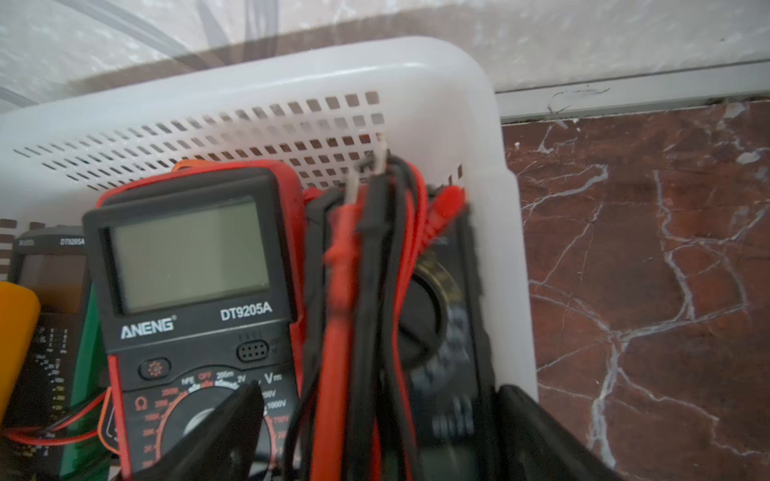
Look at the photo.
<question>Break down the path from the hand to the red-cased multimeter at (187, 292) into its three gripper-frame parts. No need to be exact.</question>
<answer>3 inches to the left / 1 inch up / 1 inch forward</answer>
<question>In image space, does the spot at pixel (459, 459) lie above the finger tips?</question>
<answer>no</answer>
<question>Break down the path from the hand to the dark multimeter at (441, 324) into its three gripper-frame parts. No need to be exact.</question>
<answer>1 inch to the right / 1 inch up / 1 inch forward</answer>
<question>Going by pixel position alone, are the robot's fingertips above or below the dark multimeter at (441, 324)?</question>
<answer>below</answer>
